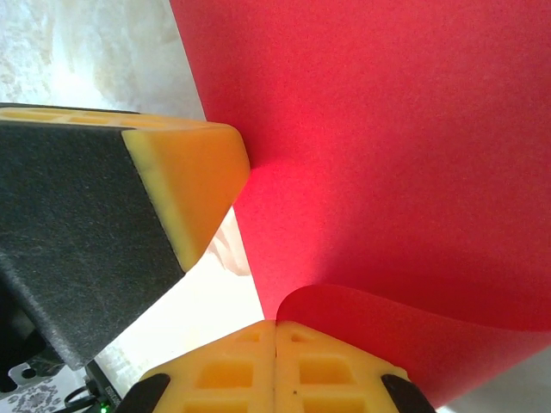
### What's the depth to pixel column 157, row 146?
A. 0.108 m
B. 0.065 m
B

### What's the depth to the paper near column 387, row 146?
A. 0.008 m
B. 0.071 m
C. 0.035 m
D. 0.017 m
B

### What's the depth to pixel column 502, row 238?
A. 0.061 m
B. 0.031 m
A

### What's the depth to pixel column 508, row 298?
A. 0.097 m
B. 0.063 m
B

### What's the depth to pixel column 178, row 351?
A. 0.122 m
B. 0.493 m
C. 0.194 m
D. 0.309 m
C

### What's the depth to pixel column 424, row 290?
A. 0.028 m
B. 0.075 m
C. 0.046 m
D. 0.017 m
B

